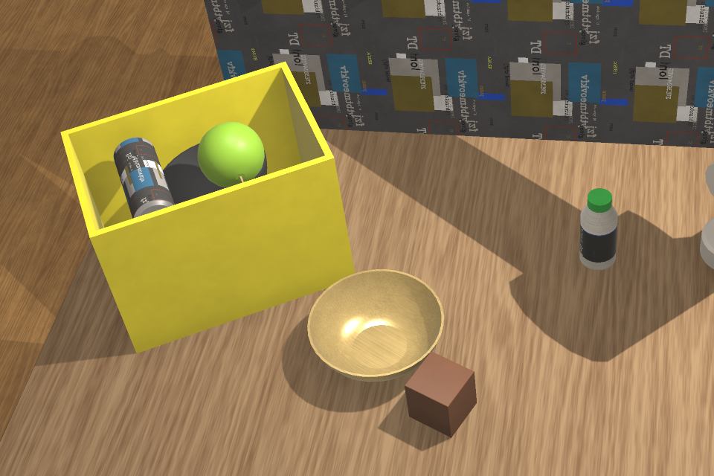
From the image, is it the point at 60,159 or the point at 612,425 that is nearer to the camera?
the point at 612,425

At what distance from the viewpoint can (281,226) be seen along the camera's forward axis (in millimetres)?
1530

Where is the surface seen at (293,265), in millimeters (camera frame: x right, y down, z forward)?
(-81, 34, 1584)

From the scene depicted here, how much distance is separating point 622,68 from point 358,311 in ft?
2.514

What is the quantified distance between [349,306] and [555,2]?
716 millimetres

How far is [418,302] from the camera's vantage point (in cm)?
156.4

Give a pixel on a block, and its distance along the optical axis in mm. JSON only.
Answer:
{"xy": [441, 394], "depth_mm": 1423}

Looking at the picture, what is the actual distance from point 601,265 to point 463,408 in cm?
28.7

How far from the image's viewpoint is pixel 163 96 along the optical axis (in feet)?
10.933

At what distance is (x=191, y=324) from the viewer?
5.238ft

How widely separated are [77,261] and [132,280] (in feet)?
4.918

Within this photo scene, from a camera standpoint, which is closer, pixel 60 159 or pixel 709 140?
pixel 709 140

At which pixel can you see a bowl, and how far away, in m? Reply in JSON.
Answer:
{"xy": [375, 324], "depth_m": 1.579}

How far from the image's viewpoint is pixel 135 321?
5.113 ft

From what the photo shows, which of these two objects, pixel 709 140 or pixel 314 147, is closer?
pixel 314 147

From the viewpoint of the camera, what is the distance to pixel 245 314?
1.617 meters

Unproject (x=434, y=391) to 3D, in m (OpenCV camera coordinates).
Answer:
(0.089, 0.176, 1.427)

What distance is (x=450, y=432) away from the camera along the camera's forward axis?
144.9 centimetres

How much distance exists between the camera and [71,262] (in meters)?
2.954
